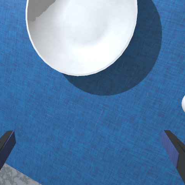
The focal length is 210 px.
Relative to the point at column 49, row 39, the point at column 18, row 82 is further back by 57 millimeters.
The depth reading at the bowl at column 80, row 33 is 342 millimeters.
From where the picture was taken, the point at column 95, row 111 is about 364 millimeters away.
